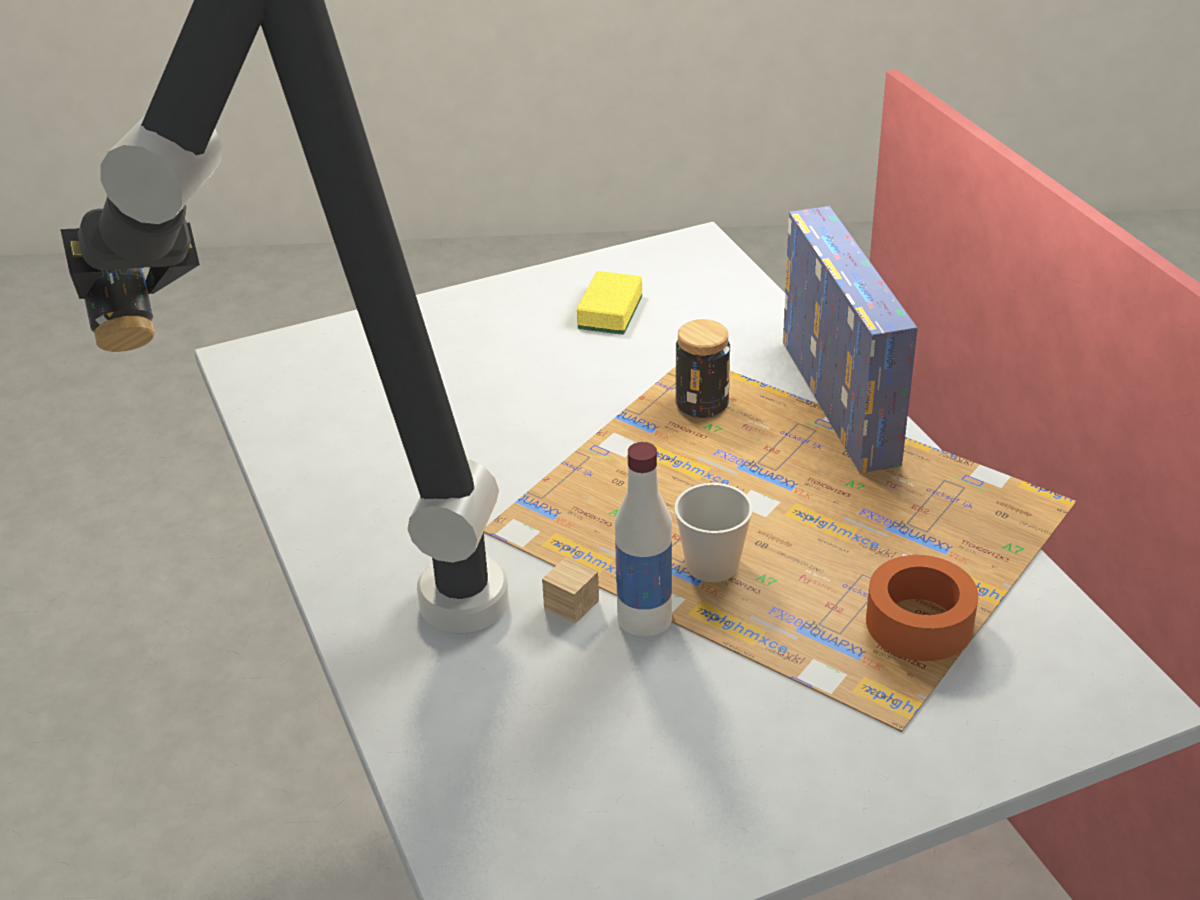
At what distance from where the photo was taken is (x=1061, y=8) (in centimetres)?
393.1

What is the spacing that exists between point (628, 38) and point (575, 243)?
0.570 metres

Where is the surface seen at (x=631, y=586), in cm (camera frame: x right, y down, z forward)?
(3.3, 14.4, 167.7)

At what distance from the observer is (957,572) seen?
1.713 m

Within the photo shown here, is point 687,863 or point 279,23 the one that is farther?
point 687,863

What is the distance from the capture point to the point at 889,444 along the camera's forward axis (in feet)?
6.266

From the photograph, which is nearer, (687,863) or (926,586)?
(687,863)

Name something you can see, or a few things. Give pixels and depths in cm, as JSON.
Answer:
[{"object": "box", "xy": [848, 338], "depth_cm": 188.6}, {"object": "cup", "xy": [713, 514], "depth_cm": 180.4}]

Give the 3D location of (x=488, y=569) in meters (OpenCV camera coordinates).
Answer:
(-0.124, 0.132, 1.762)

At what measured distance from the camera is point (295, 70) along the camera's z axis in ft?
4.504

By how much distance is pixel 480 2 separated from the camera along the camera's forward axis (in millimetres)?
3879

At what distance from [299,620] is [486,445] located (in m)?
1.256

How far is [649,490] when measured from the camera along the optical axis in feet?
5.292

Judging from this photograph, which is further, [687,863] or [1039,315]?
[1039,315]

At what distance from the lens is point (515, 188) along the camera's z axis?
4193mm

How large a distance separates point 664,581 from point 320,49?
652 millimetres

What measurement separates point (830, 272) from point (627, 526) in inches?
18.66

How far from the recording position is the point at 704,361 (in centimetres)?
196.5
